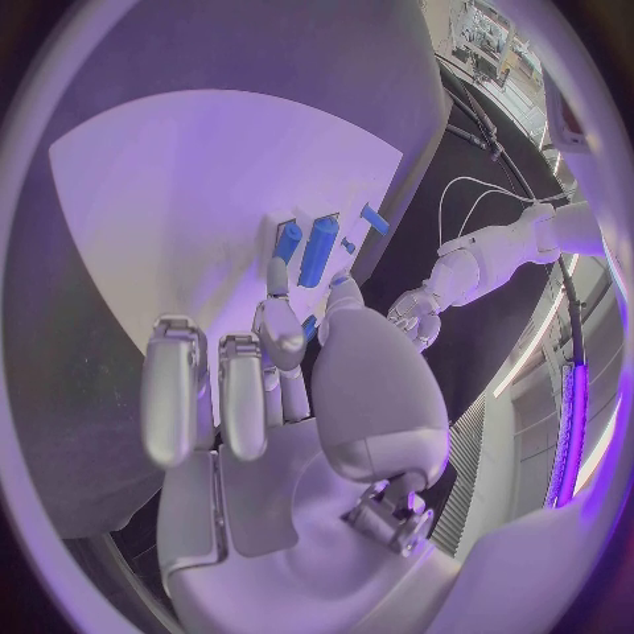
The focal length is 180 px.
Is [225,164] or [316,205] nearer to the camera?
[225,164]

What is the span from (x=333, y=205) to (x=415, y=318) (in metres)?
0.25

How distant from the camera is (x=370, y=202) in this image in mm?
252

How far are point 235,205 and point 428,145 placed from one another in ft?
1.76

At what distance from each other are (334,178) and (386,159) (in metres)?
0.13

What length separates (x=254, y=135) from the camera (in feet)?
0.25

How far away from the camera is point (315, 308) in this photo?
1.185 ft

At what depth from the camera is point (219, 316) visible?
14.1cm

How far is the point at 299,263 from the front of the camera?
0.556 ft

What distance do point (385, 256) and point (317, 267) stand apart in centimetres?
67.2

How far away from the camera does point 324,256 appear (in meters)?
0.16

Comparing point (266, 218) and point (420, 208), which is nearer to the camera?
point (266, 218)

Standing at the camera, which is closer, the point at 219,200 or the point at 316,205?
the point at 219,200

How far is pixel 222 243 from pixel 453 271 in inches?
14.41

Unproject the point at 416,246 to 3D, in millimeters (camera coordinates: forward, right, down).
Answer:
(627, 434, -228)

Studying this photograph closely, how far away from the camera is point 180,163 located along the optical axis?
56 millimetres

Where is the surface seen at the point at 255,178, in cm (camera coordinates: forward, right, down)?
(9.4, -3.4, -6.8)

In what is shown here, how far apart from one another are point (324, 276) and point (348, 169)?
0.472ft

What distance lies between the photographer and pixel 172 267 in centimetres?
8.2

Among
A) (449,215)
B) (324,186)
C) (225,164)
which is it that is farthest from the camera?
(449,215)

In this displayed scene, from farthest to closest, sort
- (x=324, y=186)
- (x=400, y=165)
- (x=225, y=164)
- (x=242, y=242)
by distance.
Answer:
(x=400, y=165) > (x=324, y=186) > (x=242, y=242) > (x=225, y=164)

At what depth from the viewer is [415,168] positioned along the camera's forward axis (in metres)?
0.36

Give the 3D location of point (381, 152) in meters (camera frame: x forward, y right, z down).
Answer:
(0.186, 0.093, -0.173)
